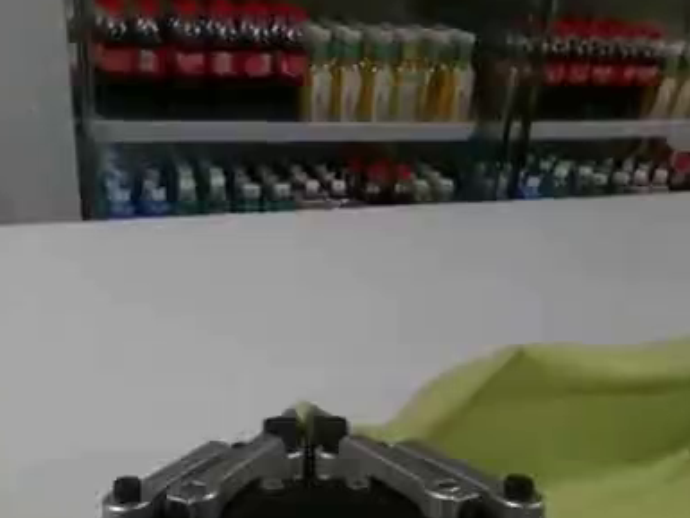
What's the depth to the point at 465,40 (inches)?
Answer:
Somewhere near 55.7 inches.
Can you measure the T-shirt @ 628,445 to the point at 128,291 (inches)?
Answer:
That's roughly 12.8 inches.
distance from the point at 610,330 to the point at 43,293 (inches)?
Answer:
The distance is about 16.0 inches.
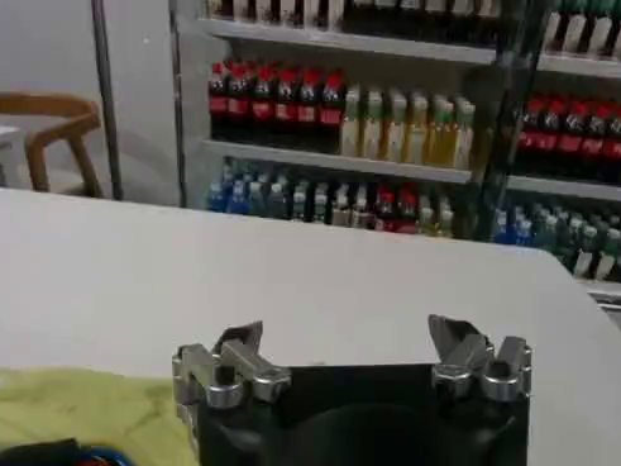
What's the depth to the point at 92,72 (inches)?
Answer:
Somewhere near 77.6 inches.
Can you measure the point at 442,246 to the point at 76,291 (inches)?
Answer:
That's roughly 19.3 inches.
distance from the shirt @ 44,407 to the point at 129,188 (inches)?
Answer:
The distance is about 79.2 inches.
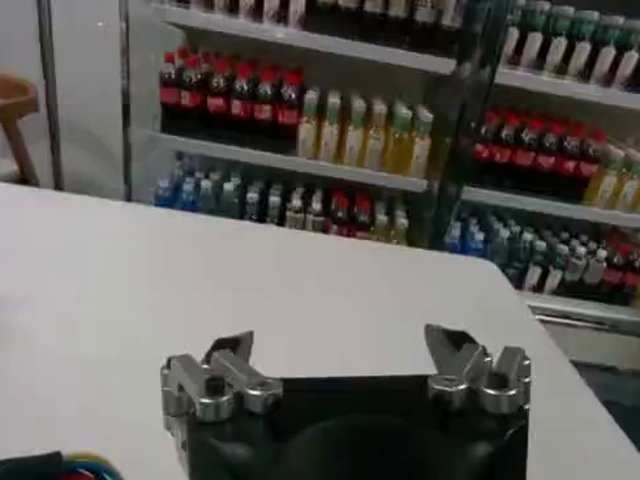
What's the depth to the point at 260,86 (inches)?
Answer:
Somewhere near 51.8 inches.
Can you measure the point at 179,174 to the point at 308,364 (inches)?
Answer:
That's roughly 49.5 inches.
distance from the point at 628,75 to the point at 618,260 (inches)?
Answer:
The distance is about 23.9 inches.
